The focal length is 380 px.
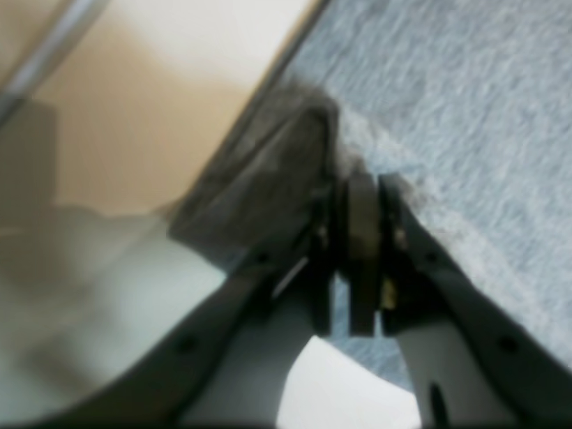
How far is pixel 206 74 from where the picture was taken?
13.8cm

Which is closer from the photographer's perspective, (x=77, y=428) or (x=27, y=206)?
(x=77, y=428)

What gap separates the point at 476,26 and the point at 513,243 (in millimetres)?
95

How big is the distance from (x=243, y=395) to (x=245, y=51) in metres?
0.112

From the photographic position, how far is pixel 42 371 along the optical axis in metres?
0.150

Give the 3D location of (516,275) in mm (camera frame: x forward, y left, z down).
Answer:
(162, -108, 29)

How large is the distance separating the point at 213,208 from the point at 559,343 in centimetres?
17.9

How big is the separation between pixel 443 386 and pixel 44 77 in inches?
5.63

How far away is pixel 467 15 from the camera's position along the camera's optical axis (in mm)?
141

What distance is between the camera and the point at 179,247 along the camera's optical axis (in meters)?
0.146

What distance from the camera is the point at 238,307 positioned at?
74 mm

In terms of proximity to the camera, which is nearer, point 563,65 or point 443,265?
point 443,265

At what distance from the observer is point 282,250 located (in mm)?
90

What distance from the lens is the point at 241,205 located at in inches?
5.70

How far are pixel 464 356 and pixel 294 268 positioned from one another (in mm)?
40

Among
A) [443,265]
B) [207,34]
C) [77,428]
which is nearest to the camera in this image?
[77,428]

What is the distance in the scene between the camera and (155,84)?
136 millimetres

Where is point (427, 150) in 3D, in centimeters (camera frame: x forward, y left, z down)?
(14.9, -5.8, -2.6)

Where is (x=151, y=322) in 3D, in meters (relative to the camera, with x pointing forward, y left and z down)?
(0.149, 0.048, 0.040)

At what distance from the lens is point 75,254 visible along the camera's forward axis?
144 millimetres

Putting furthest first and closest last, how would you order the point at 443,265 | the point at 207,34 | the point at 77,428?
the point at 207,34, the point at 443,265, the point at 77,428
